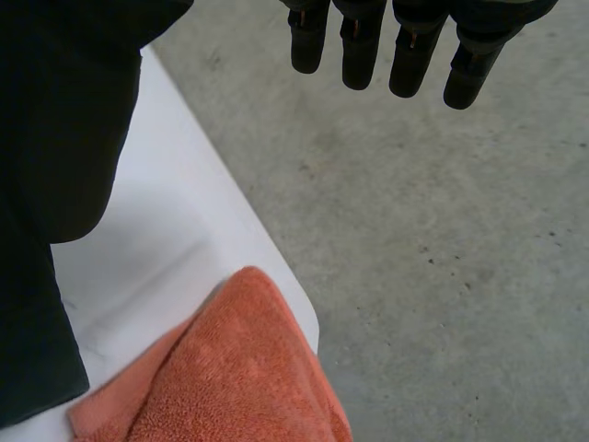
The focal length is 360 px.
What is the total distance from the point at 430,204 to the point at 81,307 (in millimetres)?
483

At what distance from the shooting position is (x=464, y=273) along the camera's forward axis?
57.9cm

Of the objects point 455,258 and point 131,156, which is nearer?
point 131,156

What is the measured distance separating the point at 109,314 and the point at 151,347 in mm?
39

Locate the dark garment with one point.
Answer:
(32, 350)

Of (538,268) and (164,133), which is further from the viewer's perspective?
(538,268)

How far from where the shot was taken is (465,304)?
595 mm

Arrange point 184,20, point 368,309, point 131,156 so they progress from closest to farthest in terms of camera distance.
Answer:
point 131,156, point 184,20, point 368,309

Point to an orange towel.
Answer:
(231, 369)

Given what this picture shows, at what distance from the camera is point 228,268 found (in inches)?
16.39

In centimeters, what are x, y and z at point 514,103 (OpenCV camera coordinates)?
(30.9, -15.8, 49.7)

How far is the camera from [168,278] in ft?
1.02

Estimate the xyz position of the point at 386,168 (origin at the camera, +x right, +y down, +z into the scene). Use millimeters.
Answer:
(143, -75, 547)

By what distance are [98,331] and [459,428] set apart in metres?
0.70

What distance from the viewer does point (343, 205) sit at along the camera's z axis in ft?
1.88

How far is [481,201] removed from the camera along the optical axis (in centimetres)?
54.2

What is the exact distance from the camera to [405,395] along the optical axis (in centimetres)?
66.4

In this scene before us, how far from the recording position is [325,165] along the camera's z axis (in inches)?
21.95

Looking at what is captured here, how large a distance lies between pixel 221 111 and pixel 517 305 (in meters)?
0.56
